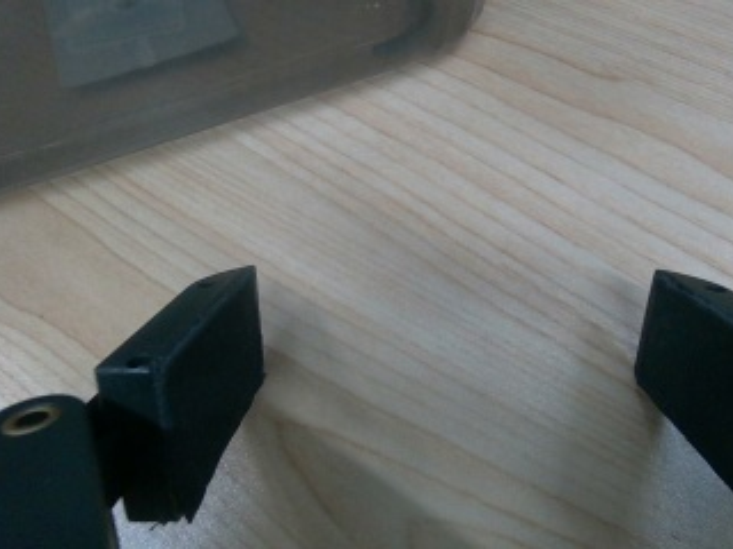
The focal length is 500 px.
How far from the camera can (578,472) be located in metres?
0.09

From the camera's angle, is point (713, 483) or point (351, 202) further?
point (351, 202)

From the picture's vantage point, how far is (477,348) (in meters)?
0.10

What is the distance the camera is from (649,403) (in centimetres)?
9.5

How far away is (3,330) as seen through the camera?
0.11 m

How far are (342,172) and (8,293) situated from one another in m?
0.08

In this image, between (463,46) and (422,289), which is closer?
(422,289)

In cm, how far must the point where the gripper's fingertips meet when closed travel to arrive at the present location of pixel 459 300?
0.5

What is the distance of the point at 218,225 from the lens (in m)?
0.12

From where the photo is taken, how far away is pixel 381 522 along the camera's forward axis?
89 mm

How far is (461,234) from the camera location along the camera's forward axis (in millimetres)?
116

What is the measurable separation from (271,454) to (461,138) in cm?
8.9

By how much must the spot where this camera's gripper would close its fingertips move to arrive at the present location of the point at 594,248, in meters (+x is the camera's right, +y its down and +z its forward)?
(0.037, -0.013, 0.001)

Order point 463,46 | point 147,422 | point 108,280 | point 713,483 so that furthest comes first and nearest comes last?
1. point 463,46
2. point 108,280
3. point 713,483
4. point 147,422

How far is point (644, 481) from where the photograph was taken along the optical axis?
0.09 m

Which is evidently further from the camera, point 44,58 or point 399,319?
point 44,58

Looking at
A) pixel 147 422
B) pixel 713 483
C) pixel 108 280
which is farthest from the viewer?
pixel 108 280

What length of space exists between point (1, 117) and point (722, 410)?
0.18m

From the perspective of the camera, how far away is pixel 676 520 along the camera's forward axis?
85 millimetres

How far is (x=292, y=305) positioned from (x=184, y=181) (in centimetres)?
4.6

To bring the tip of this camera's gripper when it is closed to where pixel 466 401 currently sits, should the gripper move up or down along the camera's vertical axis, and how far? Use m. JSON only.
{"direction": "down", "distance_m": 0.019}

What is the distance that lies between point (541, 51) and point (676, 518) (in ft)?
0.41

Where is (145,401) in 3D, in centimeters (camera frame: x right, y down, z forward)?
(-2.7, 1.5, 6.2)

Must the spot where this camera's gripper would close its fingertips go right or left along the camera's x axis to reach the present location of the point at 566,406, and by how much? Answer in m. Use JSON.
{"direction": "right", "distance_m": 0.023}

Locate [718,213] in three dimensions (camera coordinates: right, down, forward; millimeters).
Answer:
(85, -15, 115)

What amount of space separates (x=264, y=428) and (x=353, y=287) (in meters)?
0.04

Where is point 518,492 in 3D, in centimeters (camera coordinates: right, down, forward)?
(2.8, 4.0, 8.9)
